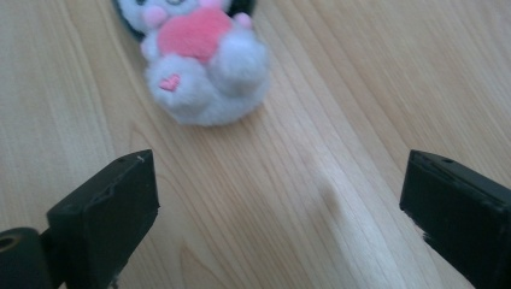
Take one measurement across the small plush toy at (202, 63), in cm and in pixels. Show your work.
Physical size: about 5.1 cm
Edges: (148, 63), (268, 63)
Size in the image = 268 - 148 = 120 px
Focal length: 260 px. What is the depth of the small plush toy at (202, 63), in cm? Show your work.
Distance from the camera = focal length * physical size / size in the image = 260 * 5.1 / 120 = 11.1 cm
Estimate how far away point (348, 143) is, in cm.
14.6
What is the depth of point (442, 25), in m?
0.164
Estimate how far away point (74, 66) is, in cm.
15.8
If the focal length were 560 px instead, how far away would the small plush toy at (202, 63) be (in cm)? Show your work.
Distance from the camera = focal length * physical size / size in the image = 560 * 5.1 / 120 = 23.8 cm
